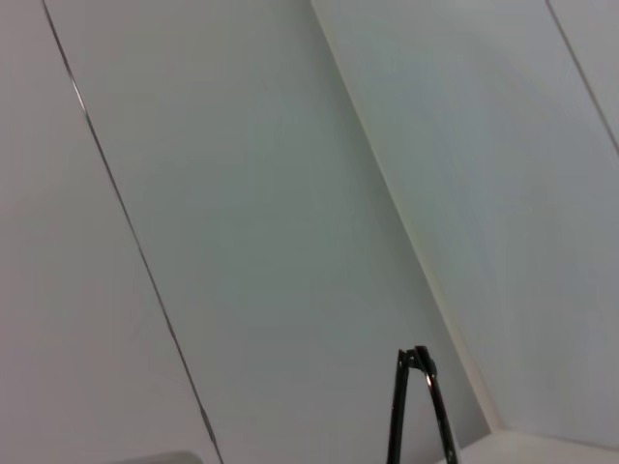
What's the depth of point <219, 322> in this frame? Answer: About 72.4 centimeters
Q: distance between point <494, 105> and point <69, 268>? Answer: About 50.3 centimeters
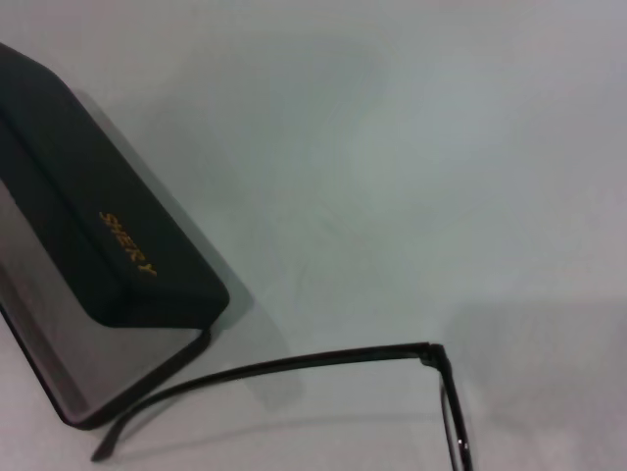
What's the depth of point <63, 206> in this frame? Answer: About 21.5 centimeters
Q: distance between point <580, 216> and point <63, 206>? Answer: About 23.5 centimeters
